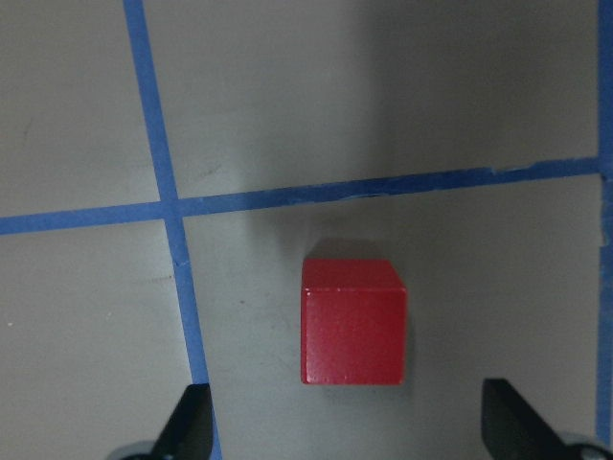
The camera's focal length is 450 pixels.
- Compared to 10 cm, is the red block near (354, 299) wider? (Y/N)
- N
